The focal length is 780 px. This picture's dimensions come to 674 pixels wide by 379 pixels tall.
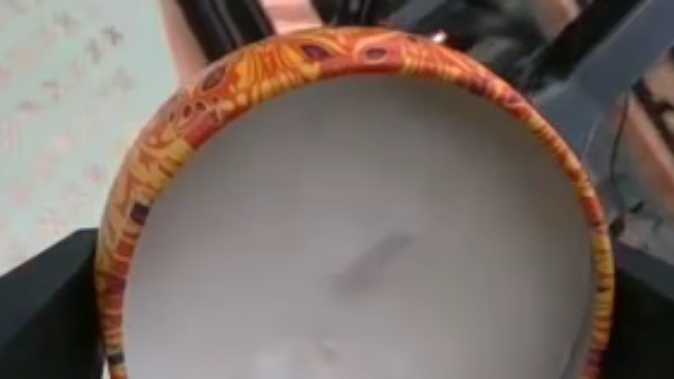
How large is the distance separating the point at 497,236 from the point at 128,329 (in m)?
0.045

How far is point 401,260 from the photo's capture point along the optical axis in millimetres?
96

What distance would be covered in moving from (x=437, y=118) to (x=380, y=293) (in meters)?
0.023

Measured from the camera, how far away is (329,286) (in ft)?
0.313

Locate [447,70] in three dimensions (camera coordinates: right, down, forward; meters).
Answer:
(0.012, -0.013, 0.086)

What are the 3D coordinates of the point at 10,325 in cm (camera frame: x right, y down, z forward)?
(-3.2, 1.3, 7.4)

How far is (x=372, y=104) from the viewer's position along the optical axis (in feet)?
0.289

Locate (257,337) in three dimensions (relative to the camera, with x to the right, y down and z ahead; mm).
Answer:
(-10, 18, 95)

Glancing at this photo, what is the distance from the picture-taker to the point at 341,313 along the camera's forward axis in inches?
3.81

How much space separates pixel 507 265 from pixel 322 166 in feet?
0.087

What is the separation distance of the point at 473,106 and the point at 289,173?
22 millimetres

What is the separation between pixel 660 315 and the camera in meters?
0.086

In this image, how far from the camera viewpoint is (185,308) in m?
0.091

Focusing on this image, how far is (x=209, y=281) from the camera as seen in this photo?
0.299 ft

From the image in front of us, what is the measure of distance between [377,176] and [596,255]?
2.7 cm

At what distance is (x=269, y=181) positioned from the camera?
0.090 m

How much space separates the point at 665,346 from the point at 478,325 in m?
0.022

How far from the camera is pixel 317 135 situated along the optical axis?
3.48 inches
